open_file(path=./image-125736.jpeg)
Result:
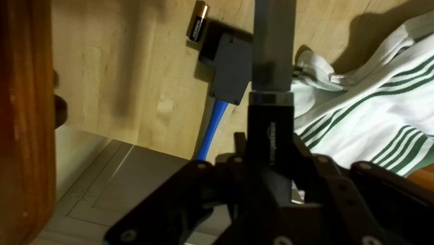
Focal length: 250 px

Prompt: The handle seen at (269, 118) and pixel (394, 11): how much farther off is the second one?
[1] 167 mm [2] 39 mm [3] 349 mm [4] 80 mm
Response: 1

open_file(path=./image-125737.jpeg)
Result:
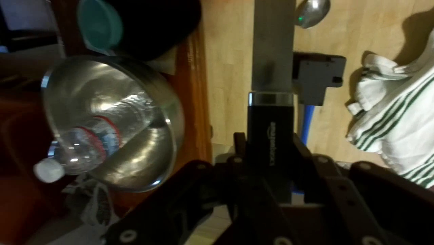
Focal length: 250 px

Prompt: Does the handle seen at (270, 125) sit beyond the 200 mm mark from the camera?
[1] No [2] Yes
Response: 1

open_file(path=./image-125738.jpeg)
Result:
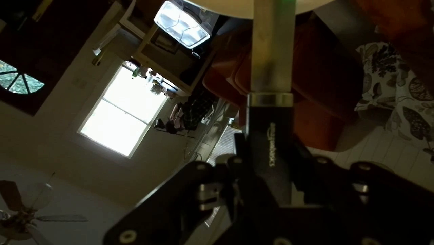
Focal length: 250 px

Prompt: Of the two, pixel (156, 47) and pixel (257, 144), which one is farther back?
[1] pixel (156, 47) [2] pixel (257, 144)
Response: 1

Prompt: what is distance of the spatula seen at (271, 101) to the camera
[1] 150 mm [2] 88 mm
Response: 1

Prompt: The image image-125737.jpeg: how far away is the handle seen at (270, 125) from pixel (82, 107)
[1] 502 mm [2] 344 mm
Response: 2

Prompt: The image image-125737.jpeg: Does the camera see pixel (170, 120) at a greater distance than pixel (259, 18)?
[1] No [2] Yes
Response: 2

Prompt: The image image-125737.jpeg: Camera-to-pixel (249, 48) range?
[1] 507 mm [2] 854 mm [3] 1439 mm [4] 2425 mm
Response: 1

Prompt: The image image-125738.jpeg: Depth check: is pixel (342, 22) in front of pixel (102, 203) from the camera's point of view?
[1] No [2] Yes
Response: 2

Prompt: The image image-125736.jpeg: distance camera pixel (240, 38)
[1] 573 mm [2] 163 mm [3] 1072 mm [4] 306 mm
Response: 4

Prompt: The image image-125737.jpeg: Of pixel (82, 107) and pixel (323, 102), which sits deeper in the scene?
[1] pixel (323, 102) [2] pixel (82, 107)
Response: 1

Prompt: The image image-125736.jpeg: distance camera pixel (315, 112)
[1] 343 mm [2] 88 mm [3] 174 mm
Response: 1

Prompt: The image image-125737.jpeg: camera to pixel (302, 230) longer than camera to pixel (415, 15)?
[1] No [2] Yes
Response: 1

